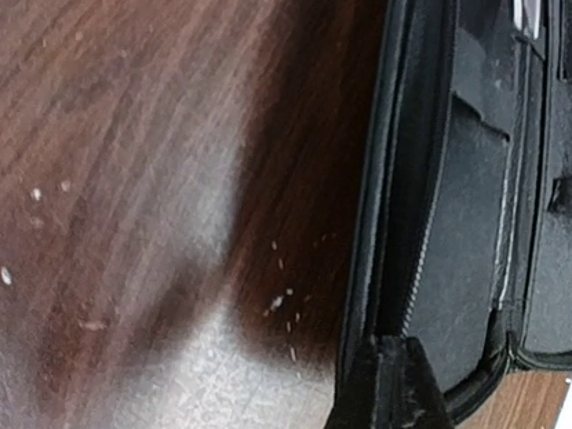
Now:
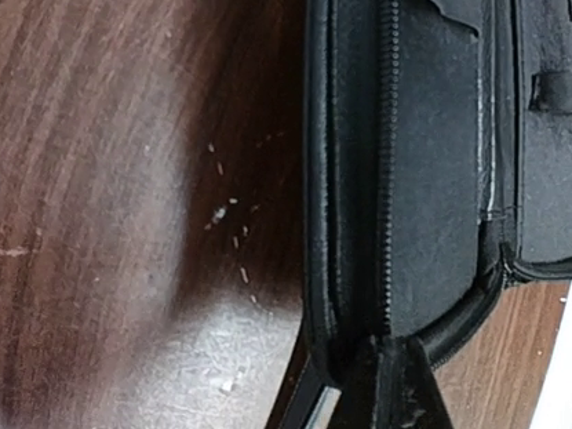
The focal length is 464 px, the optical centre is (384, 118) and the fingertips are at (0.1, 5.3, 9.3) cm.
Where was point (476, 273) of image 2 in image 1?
[481, 357]
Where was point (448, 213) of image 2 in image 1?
[465, 298]
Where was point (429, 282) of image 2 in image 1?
[441, 359]
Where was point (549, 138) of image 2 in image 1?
[562, 238]
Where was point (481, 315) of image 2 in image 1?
[485, 392]
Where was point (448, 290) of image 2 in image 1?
[456, 368]
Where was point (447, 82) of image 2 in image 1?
[478, 181]
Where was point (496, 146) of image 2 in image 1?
[514, 243]
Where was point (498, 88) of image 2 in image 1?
[521, 190]
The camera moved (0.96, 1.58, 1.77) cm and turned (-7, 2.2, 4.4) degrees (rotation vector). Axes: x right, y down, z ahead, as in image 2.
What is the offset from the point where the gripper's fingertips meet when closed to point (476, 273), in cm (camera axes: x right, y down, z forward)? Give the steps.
In image 1: (481, 357)
Lens distortion: too large to triangulate
Depth ~ 16.0 cm
Right of the camera ~ 3.3 cm
Down from the camera ~ 5.6 cm
From the fingertips = (right, down, depth) - fingertips = (3.3, 5.6, 16.0) - (0.1, 5.3, 9.3) = (3.2, 0.3, 6.7) cm
Between the fingers? no
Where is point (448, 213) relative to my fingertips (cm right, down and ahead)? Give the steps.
In image 1: (465, 298)
Lens distortion: too large to triangulate
Depth ~ 15.1 cm
Right of the camera = (x - centre x) * depth / focal length = (448 - 384) * 15.1 / 464 = 2.1 cm
Down from the camera = (y - centre y) * depth / focal length = (213 - 118) * 15.1 / 464 = 3.1 cm
From the fingertips = (right, down, depth) - fingertips = (2.1, 3.1, 15.1) - (0.1, 5.3, 9.3) = (2.0, -2.2, 5.8) cm
Between the fingers? no
